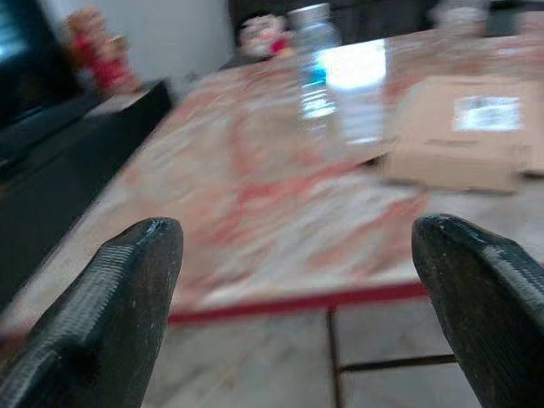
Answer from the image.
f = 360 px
The surface at column 280, row 239 or the surface at column 336, row 358: which one is farther away from the camera?
Of the two, the surface at column 280, row 239 and the surface at column 336, row 358, the farther is the surface at column 336, row 358.
What's the depth to the surface at column 209, row 188?
The surface at column 209, row 188 appears at a camera distance of 381mm.
Pick the nearer of the surface at column 330, row 273 and the surface at column 117, row 273.
Of the surface at column 330, row 273 and the surface at column 117, row 273, the one in front from the camera's view is the surface at column 117, row 273.
distance from camera to the surface at column 441, row 108?
The surface at column 441, row 108 is at a depth of 414mm.
Need depth of the surface at column 379, row 235 from the camera.
The surface at column 379, row 235 appears at a camera distance of 263mm.
